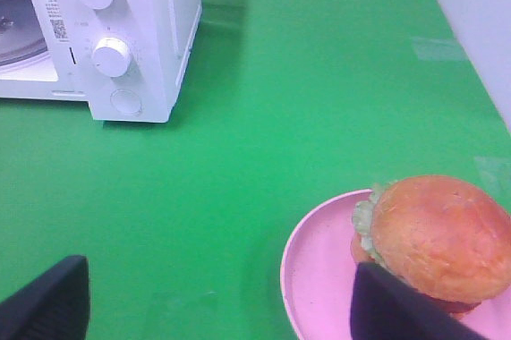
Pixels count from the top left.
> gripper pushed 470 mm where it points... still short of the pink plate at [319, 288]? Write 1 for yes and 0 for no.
0
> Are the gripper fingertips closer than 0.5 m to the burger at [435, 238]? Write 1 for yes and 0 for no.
1
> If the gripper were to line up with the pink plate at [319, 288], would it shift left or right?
Right, that's it.
